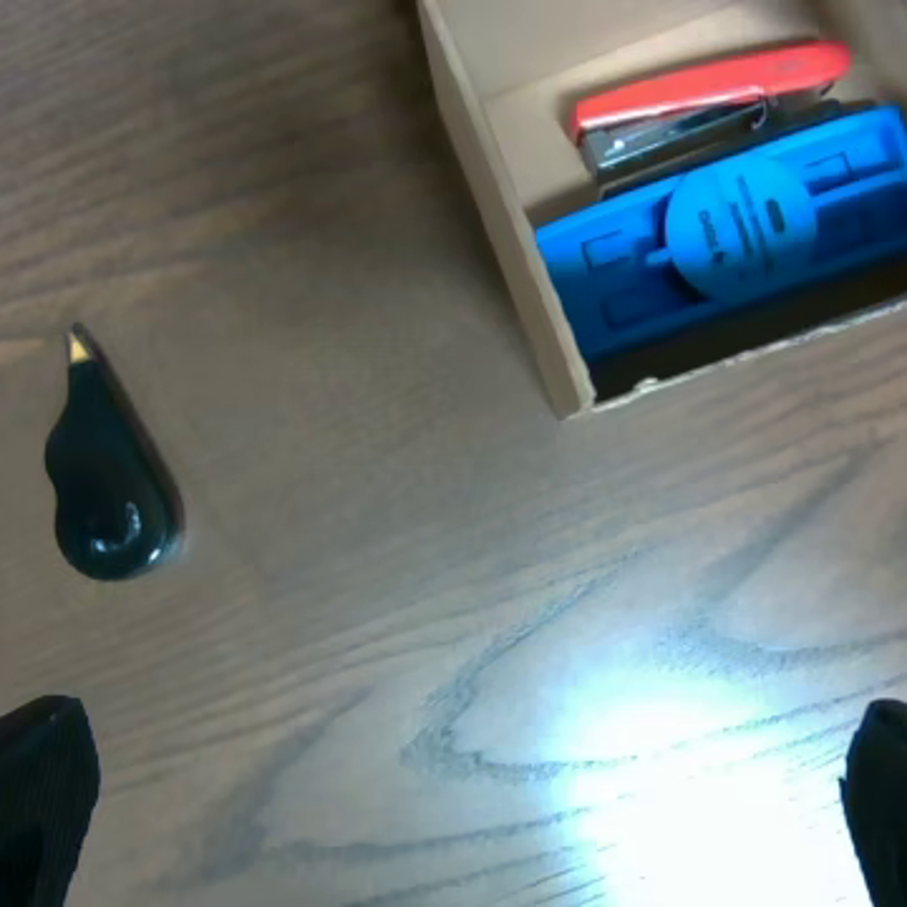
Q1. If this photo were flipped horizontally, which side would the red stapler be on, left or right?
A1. left

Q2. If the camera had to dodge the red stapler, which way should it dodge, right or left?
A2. left

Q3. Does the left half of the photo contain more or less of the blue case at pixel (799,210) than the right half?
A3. less

